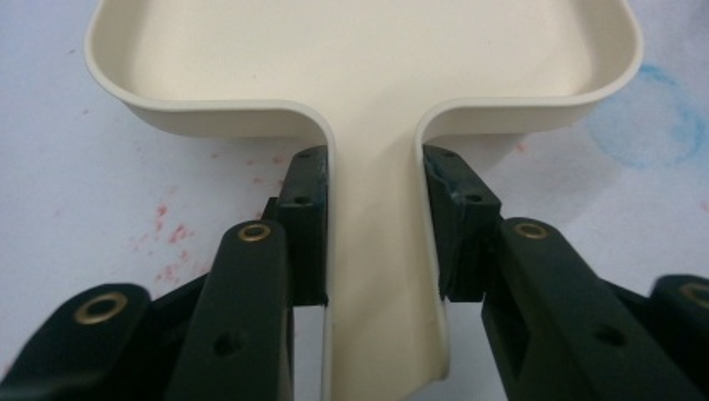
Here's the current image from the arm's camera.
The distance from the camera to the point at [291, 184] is 3.4 in.
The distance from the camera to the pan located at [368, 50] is 4.9 in.
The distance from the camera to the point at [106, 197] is 6.4 in.
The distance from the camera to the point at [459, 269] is 3.1 in.
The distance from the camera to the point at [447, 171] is 3.5 in.
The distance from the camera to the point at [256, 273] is 2.5 in.
